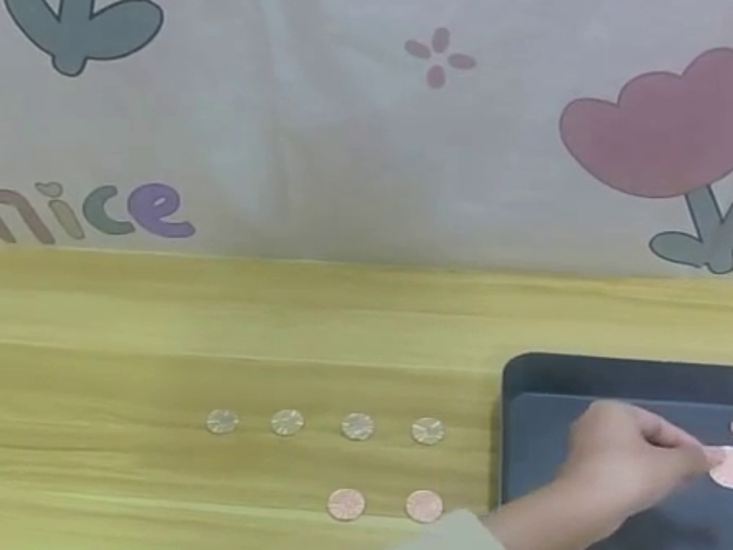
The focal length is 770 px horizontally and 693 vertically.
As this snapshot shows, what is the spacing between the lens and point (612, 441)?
1.274 feet

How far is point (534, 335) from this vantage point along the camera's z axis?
1.952 feet

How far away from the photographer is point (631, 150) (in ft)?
1.899

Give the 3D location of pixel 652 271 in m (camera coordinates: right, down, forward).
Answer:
(0.257, -0.003, 0.669)

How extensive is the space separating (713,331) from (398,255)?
0.272 m

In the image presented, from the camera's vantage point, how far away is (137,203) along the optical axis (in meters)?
0.684

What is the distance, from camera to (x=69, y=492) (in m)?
0.510

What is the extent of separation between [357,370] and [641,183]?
27.9 cm

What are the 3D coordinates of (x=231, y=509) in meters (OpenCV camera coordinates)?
(-0.084, 0.165, 0.494)

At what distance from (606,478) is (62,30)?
50.1cm

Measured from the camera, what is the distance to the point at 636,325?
1.955 feet

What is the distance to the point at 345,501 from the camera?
19.56 inches

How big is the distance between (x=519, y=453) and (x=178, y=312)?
0.306 meters

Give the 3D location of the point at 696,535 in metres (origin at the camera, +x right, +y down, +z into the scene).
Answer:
(0.204, 0.179, 0.463)

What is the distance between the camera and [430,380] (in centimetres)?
57.6

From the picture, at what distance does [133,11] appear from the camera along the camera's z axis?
21.71 inches
